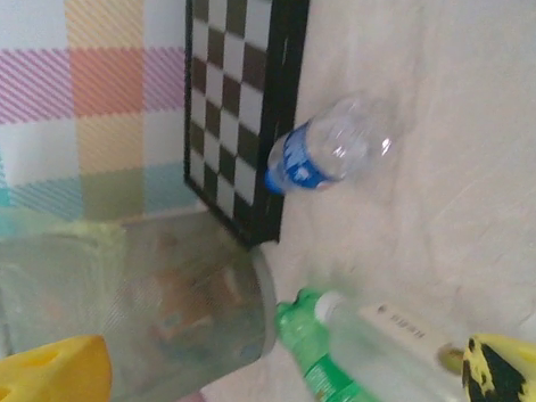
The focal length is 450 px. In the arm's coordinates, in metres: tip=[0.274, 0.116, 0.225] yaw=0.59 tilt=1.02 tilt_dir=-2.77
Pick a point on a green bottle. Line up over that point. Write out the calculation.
Green bottle: pixel (343, 385)
Going straight down, the gripper lands: right of the picture
Offset right in the picture ≈ -0.171 m
Offset up in the picture ≈ -0.197 m
Picture right, in the arm's axes = (cos(yaw), sin(yaw)) = (cos(0.59), sin(0.59)) = (0.831, 0.556)
Picture up, in the arm's axes = (-sin(yaw), cos(yaw)) = (-0.556, 0.831)
Move = offset right × picture right + offset up × picture up = -0.171 × (0.831, 0.556) + (-0.197) × (-0.556, 0.831) = (-0.033, -0.259) m
New position = tip + move = (0.274, 0.116) + (-0.033, -0.259) = (0.241, -0.143) m
Length of the move = √((-0.033)² + (-0.259)²) = 0.261 m
Lined up to begin with (within 0.02 m)? 0.261 ≥ 0.02, so no
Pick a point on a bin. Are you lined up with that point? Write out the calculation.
Bin: pixel (124, 313)
Going straight down, the gripper lands: right of the picture
Offset right in the picture ≈ -0.354 m
Offset up in the picture ≈ -0.180 m
Picture right, in the arm's axes = (cos(yaw), sin(yaw)) = (cos(0.59), sin(0.59)) = (0.831, 0.556)
Picture up, in the arm's axes = (-sin(yaw), cos(yaw)) = (-0.556, 0.831)
Move = offset right × picture right + offset up × picture up = -0.354 × (0.831, 0.556) + (-0.180) × (-0.556, 0.831) = (-0.194, -0.346) m
New position = tip + move = (0.274, 0.116) + (-0.194, -0.346) = (0.080, -0.230) m
Length of the move = √((-0.194)² + (-0.346)²) = 0.397 m
Lined up (within 0.02 m)? 0.397 ≥ 0.02, so no
